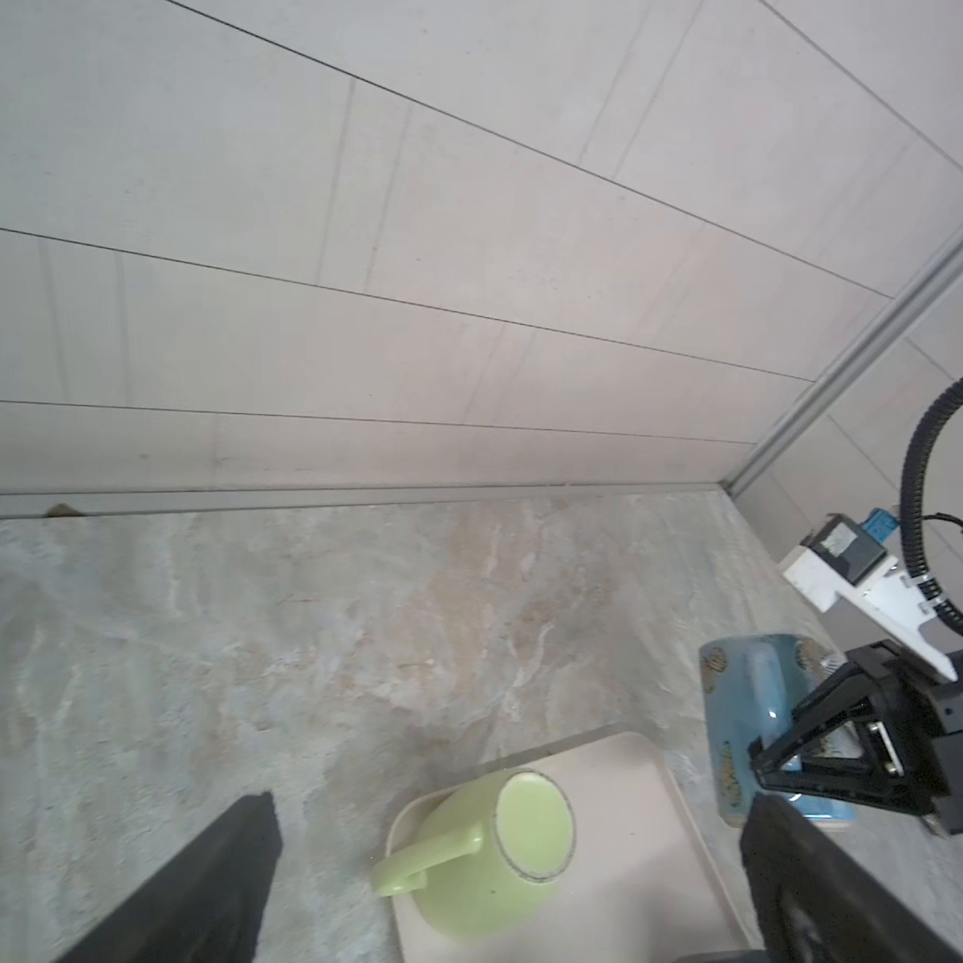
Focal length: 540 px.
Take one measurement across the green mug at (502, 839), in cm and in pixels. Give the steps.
Actual size ~ 12.2 cm
Opposite edges: (425, 919), (557, 785)
Size in the image = sqrt((557 - 425)**2 + (919 - 785)**2) = 188 px
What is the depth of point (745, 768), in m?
0.337
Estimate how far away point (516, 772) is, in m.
0.334
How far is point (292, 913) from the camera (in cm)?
33.4
